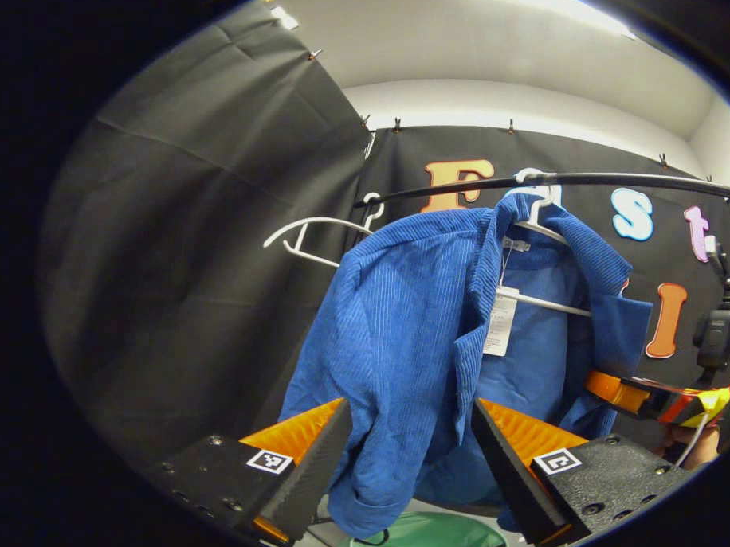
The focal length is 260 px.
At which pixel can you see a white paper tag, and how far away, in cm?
[500, 322], 25.6 cm

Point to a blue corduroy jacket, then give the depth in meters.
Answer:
[417,322], 0.259 meters

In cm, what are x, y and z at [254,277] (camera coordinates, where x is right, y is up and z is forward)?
(-32.5, -1.1, 69.6)

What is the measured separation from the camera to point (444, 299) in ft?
0.827

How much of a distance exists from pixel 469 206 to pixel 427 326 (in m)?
0.705

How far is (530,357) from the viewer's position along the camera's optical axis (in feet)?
0.772

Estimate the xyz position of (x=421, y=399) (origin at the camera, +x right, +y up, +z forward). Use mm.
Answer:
(50, -141, 218)

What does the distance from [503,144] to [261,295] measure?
42.56 inches

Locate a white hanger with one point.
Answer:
(533, 220)

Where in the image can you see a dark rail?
(625,179)

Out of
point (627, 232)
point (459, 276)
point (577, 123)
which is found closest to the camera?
point (459, 276)

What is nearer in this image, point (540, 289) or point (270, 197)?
point (540, 289)

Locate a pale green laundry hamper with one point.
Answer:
[425,537]

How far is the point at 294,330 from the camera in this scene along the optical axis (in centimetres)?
84.6

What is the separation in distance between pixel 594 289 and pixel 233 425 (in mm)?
974

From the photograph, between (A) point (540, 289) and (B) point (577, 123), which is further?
(B) point (577, 123)

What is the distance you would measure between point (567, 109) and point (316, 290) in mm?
2059

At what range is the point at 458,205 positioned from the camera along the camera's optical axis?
81.8 centimetres

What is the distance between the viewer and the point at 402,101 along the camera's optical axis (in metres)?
1.442

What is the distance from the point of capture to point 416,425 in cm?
20.5

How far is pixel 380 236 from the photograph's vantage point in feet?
0.952

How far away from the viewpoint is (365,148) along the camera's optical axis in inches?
41.67
